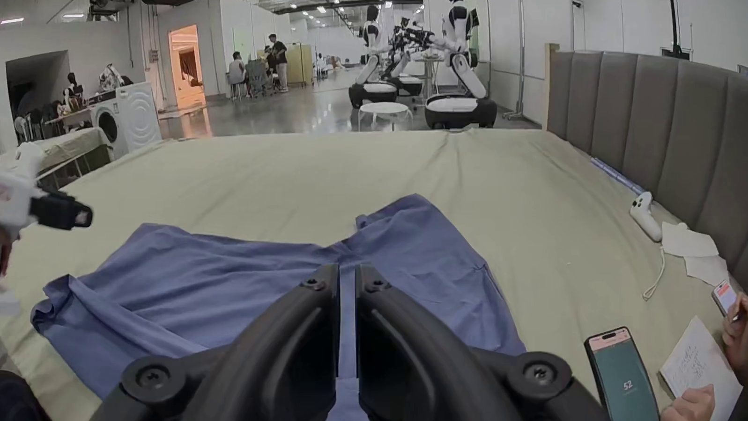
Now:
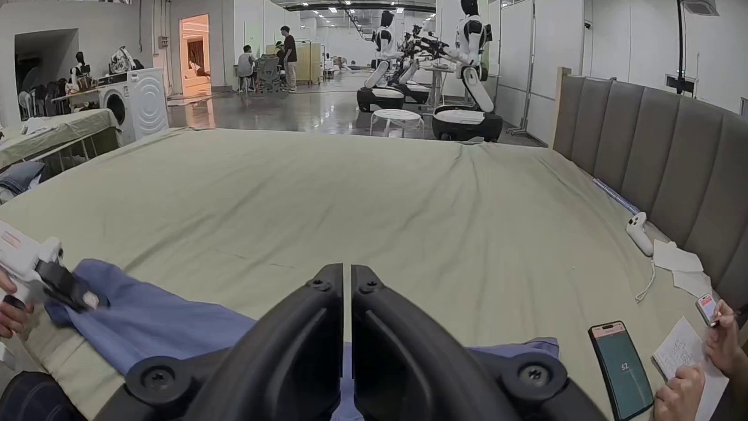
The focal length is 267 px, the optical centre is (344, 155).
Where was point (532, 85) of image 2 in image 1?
[524, 67]
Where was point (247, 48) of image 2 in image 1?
[236, 54]
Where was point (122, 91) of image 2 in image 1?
[113, 108]
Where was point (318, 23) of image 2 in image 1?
[308, 24]
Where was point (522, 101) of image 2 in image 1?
[516, 85]
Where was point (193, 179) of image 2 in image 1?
[168, 189]
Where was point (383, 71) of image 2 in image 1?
[374, 65]
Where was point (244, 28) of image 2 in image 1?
[233, 35]
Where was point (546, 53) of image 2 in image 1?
[536, 34]
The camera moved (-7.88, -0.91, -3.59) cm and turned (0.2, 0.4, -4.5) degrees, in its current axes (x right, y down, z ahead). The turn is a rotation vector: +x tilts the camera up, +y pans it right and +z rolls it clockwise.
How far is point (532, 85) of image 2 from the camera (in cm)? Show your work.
Same point in image 1: (524, 67)
Lens distortion: too large to triangulate
Depth ≈ 277.2 cm
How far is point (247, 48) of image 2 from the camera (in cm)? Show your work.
Same point in image 1: (236, 54)
Lens distortion: too large to triangulate
Depth ≈ 645.4 cm
